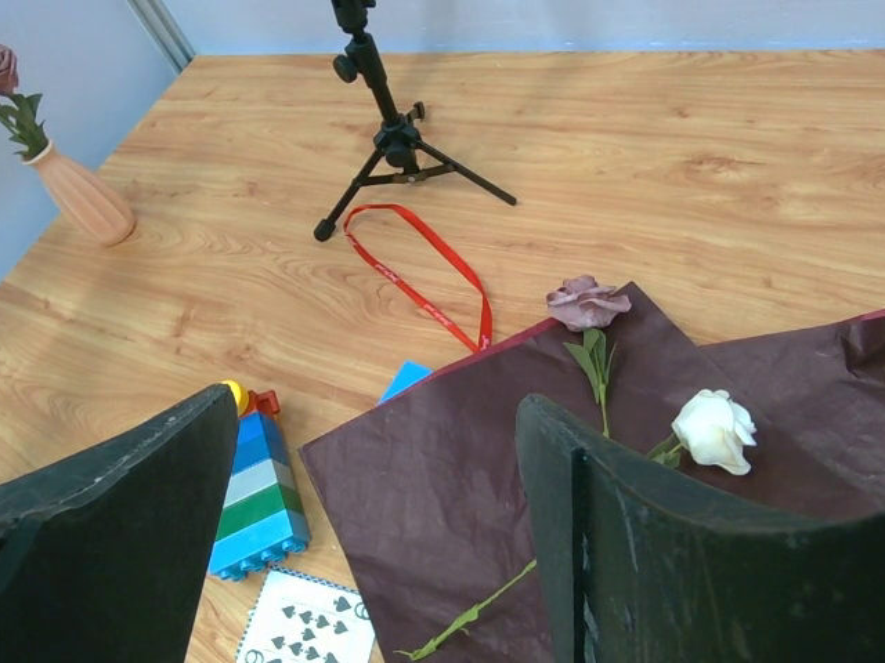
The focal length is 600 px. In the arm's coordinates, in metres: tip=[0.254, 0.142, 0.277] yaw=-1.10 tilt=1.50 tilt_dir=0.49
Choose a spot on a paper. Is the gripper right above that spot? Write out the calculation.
Paper: at (307, 622)
Going straight down, the gripper lands at: (521, 602)
Gap right in the image ≈ -0.141 m
Gap up in the image ≈ -0.003 m
Image right, in the arm's axes = (cos(yaw), sin(yaw)) = (cos(-1.10), sin(-1.10)) = (0.454, -0.891)
Image up, in the arm's axes = (-sin(yaw), cos(yaw)) = (0.891, 0.454)
Move = gap right × image right + gap up × image up = -0.141 × (0.454, -0.891) + (-0.003) × (0.891, 0.454) = (-0.067, 0.124) m
Target = tip + move = (0.254, 0.142) + (-0.067, 0.124) = (0.187, 0.266) m
Distance to move = √((-0.067)² + 0.124²) = 0.141 m
Lined up (within 0.02 m)? 0.141 ≥ 0.02, so no
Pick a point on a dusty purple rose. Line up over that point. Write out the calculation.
Dusty purple rose: at (585, 307)
Going straight down, the gripper lands at: (521, 602)
Gap right in the image ≈ 0.069 m
Gap up in the image ≈ 0.177 m
Image right, in the arm's axes = (cos(yaw), sin(yaw)) = (cos(-1.10), sin(-1.10)) = (0.454, -0.891)
Image up, in the arm's axes = (-sin(yaw), cos(yaw)) = (0.891, 0.454)
Move = gap right × image right + gap up × image up = 0.069 × (0.454, -0.891) + 0.177 × (0.891, 0.454) = (0.189, 0.019) m
Target = tip + move = (0.254, 0.142) + (0.189, 0.019) = (0.443, 0.161) m
Distance to move = √(0.189² + 0.019²) = 0.190 m
Lined up before the move (within 0.02 m)? 0.190 ≥ 0.02, so no
